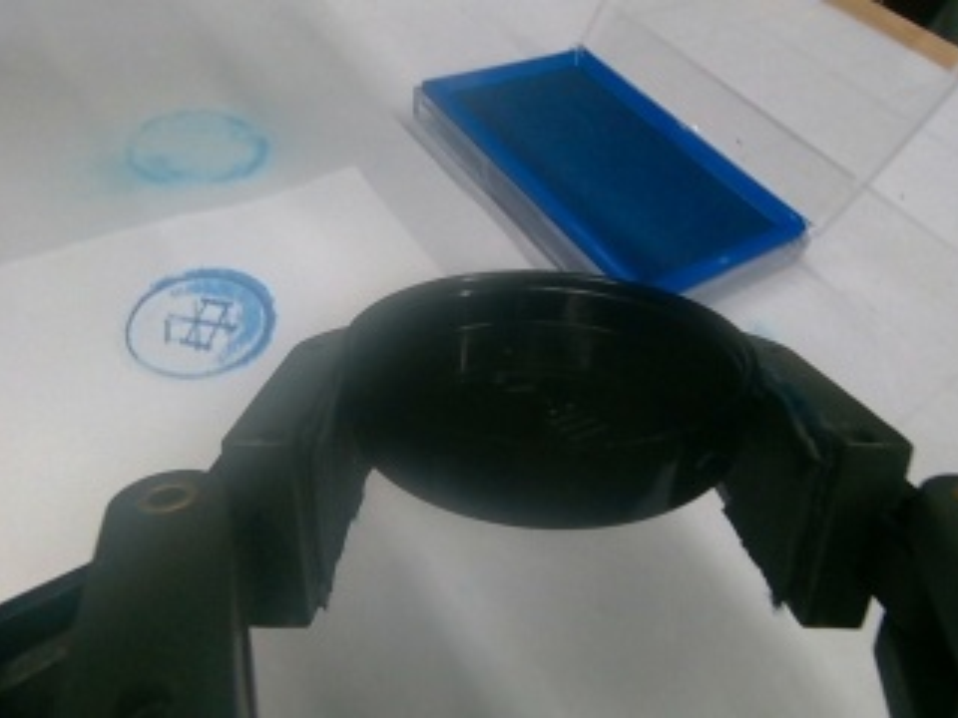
Q1. Before the grasp: does the printed circle @ (x=202, y=321) fit within a 58 millimetres grip aperture? Reply YES or NO.
A1. YES

Q2. Checking: how far is the printed circle @ (x=202, y=321) from my camera right now? (Unit: mm)
A2. 190 millimetres

